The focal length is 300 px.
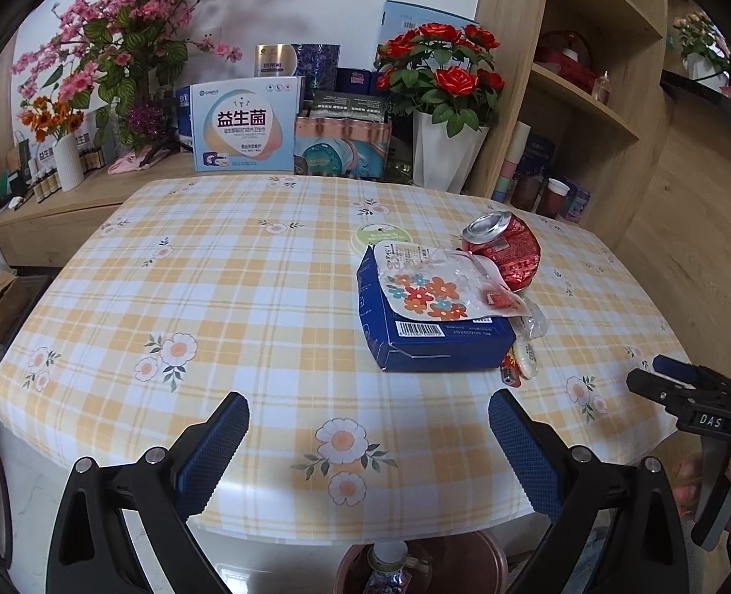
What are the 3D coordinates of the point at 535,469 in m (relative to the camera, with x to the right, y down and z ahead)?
(0.051, 0.051, 0.067)

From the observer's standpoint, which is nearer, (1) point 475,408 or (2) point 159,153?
(1) point 475,408

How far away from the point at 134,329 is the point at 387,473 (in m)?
0.282

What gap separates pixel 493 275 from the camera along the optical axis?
0.334 m

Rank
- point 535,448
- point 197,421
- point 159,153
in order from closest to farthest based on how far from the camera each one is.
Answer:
1. point 535,448
2. point 197,421
3. point 159,153

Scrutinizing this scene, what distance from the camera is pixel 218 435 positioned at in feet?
0.264

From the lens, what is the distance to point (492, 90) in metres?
0.486

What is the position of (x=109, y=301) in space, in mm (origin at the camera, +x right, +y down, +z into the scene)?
(-309, 2, 262)

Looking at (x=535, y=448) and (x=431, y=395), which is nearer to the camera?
(x=535, y=448)

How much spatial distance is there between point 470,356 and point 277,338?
0.176 meters

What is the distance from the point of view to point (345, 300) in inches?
12.62

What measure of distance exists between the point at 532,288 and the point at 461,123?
322mm

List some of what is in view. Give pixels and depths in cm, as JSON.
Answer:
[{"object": "checked tablecloth", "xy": [224, 295], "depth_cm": 29.9}]

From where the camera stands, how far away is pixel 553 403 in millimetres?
253

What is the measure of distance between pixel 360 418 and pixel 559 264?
0.475 metres

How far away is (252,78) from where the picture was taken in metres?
0.495

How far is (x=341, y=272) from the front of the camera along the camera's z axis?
354 millimetres

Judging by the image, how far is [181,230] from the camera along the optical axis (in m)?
0.380
